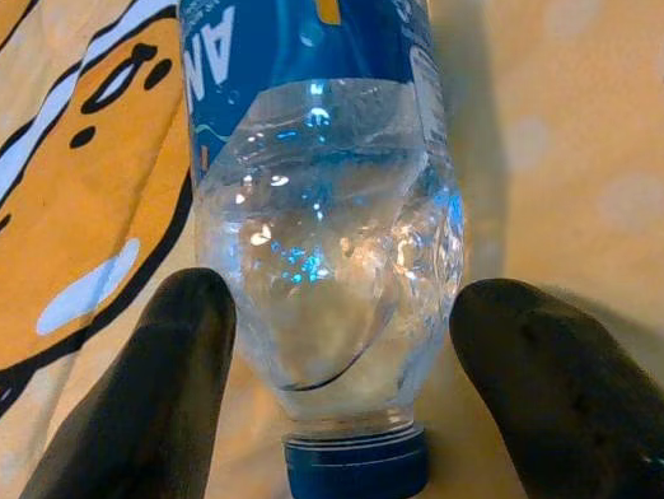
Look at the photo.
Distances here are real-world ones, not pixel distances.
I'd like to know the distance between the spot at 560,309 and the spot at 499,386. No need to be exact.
17 millimeters.

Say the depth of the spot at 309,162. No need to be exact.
103 millimeters.

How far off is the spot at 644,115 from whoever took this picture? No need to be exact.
98 millimeters.

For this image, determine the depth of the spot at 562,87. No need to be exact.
109 millimeters.

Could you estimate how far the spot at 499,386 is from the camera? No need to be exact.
90 millimeters.

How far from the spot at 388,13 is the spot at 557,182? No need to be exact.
50 millimeters.

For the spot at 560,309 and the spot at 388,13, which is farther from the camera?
The spot at 388,13.

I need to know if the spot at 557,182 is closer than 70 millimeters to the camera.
Nope.

